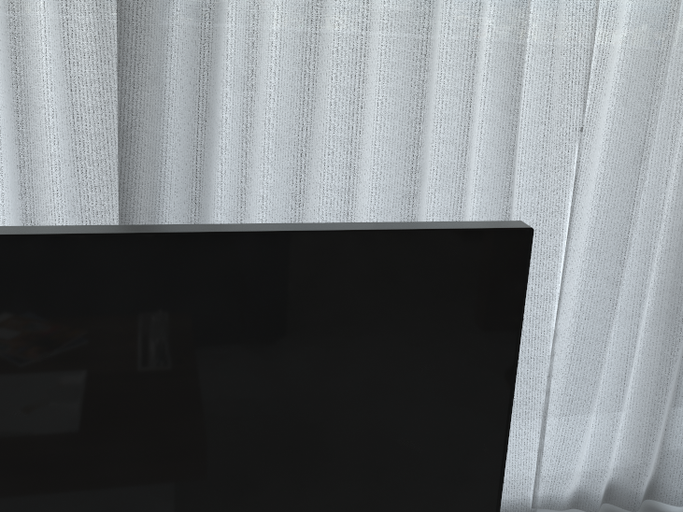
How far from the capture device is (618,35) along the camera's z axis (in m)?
1.99

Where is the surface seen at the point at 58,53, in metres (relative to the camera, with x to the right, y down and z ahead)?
(-0.59, -0.42, 1.73)

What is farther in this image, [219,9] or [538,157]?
[538,157]

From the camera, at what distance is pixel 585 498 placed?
2410 millimetres

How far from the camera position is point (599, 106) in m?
2.01

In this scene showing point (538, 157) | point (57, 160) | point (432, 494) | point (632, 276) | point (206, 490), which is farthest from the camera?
point (632, 276)

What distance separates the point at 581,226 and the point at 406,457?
1.64 metres

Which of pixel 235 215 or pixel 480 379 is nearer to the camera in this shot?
pixel 480 379

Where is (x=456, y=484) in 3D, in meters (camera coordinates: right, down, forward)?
(0.09, 0.17, 0.62)

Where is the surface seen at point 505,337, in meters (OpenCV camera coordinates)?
(0.12, 0.06, 0.59)

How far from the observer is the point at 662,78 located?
197 cm

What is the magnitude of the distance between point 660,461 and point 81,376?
90.1 inches

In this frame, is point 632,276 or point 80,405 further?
point 632,276

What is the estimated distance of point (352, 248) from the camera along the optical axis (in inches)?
21.3

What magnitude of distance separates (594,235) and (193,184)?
3.48 ft

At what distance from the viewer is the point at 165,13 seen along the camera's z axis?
1751 mm

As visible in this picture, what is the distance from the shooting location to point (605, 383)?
91.3 inches

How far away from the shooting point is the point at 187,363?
0.54 metres

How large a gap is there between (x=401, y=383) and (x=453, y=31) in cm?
147

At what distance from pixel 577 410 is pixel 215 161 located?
121cm

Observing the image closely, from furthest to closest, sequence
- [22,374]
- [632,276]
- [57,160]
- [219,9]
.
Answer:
[632,276]
[57,160]
[219,9]
[22,374]

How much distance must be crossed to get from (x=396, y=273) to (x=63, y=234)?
212mm

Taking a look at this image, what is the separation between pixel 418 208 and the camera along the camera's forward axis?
196cm
